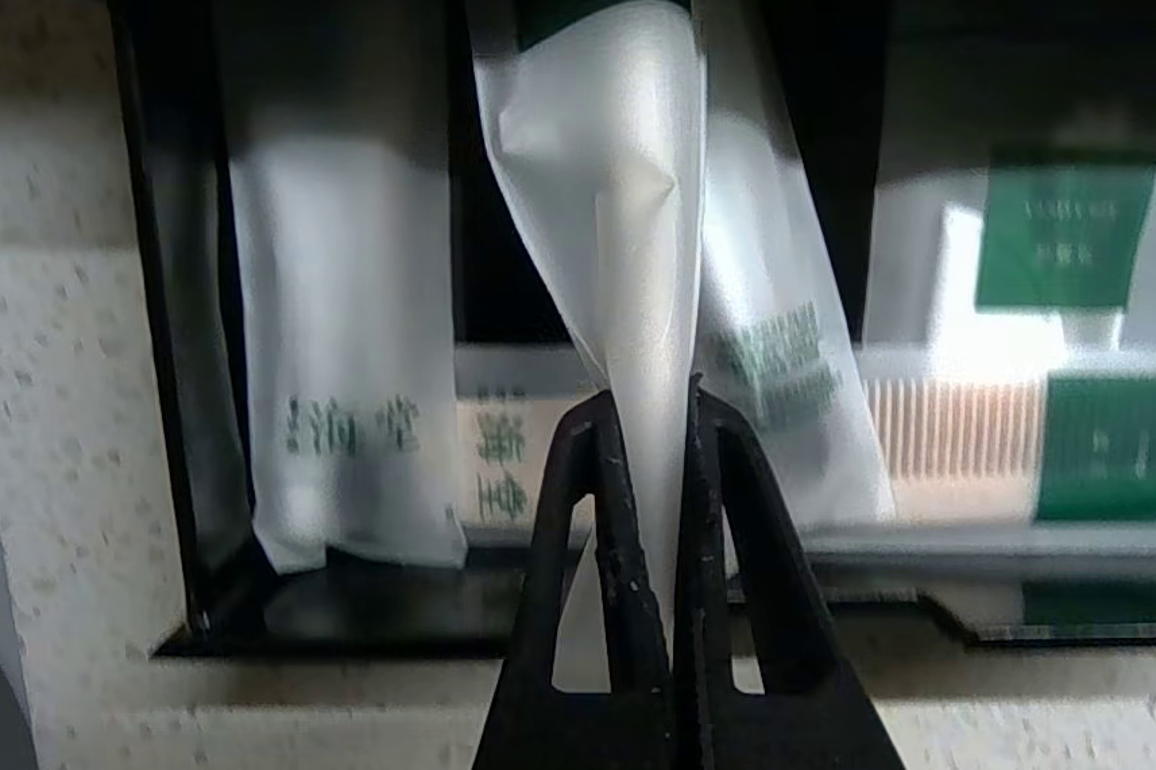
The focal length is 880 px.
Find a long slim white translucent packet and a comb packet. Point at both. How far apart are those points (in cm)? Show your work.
Long slim white translucent packet: at (610, 198), depth ≈ 11.6 cm
Comb packet: at (1075, 433), depth ≈ 15.7 cm
Difference in the image plane ≈ 9.0 cm
Depth difference = 15.7 - 11.6 = 4.1 cm
Total distance = √(difference in the image plane² + depth difference²) = √(9.0² + 4.1²) = 9.9 cm
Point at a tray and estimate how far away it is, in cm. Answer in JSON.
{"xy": [487, 603], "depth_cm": 14.9}
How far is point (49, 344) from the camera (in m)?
0.181
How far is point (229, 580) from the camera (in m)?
0.148
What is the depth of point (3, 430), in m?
0.185
